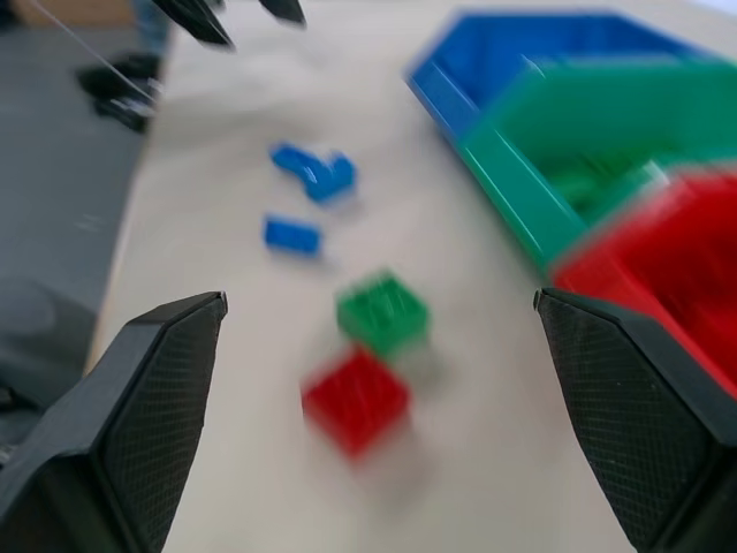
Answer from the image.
Longest visible extent of the narrow blue block near column 297, row 236? Tell me briefly.
About 3.2 cm, I think.
The narrow blue block near column 297, row 236 — how wide is it in reality? Tell me briefly.
Roughly 1.6 cm.
From this photo, how wide is the green block near column 382, row 316? Tell me briefly.
Around 3.6 cm across.
The red block near column 357, row 402 or the green block near column 382, row 316: which one is farther away from the camera? Tell me briefly.
I'd go with the green block.
Is the red block near column 357, row 402's width bigger than 6.7 cm? Return a boolean.
False
